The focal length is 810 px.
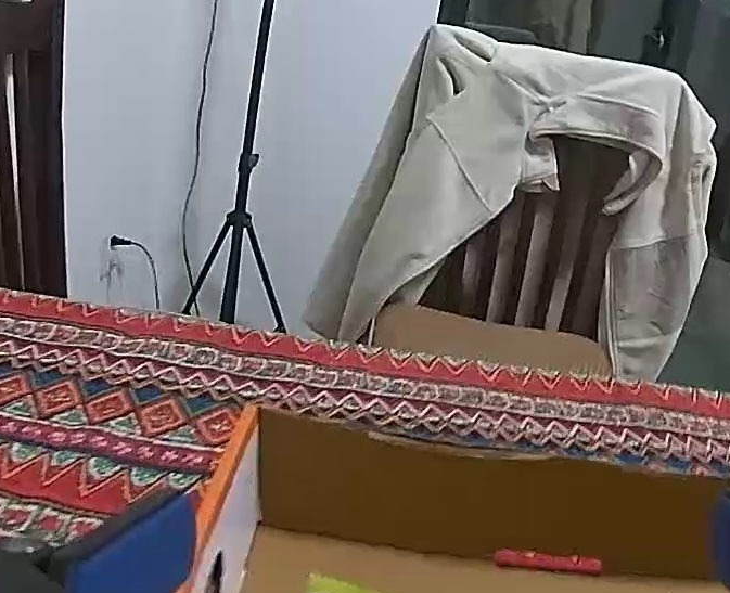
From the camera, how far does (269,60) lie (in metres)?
1.690

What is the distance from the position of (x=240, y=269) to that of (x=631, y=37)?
1.146m

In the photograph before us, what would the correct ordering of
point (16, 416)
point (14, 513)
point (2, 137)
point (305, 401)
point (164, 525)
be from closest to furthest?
point (164, 525) < point (14, 513) < point (16, 416) < point (305, 401) < point (2, 137)

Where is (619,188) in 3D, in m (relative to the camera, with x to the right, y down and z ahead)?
(0.396, -0.171, 1.219)

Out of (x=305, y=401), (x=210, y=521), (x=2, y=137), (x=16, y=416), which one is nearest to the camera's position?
(x=210, y=521)

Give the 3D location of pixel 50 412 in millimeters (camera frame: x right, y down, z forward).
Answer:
(-195, 71, 473)

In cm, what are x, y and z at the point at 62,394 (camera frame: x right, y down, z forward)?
(-19.5, 6.2, 49.4)

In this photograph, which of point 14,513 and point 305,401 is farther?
point 305,401

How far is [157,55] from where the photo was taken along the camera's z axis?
1460mm

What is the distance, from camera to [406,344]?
119.3cm

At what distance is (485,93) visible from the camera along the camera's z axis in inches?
46.84

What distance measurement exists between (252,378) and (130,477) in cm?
14.5

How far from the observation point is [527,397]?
587 millimetres

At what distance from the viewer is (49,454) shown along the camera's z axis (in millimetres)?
434

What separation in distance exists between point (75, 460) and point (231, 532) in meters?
0.139

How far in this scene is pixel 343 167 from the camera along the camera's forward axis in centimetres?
180.3

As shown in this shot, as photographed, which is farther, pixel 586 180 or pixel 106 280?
pixel 106 280

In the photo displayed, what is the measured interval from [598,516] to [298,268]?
1.511m

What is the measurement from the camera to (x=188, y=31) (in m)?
1.589

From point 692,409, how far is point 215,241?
4.508 feet

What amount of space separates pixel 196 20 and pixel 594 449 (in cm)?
137.3

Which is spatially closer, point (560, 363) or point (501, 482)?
point (501, 482)

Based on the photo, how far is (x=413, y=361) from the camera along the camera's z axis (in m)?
0.619
